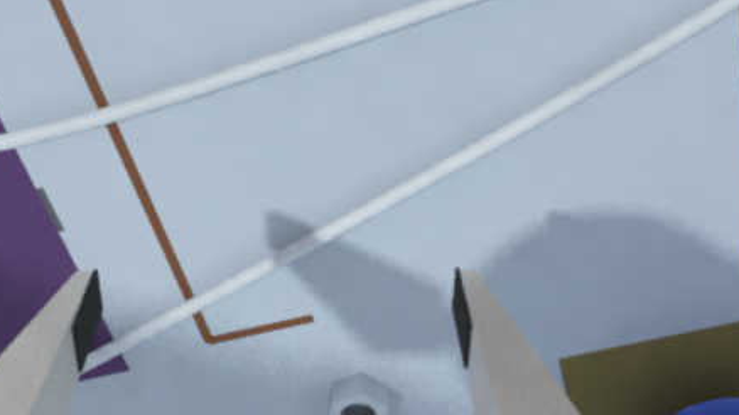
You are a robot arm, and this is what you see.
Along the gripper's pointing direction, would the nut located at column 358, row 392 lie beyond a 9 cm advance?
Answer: no
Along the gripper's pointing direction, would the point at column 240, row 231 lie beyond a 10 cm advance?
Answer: no
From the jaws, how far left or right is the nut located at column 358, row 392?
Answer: 0.018 m to the right
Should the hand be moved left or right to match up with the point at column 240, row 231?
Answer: left
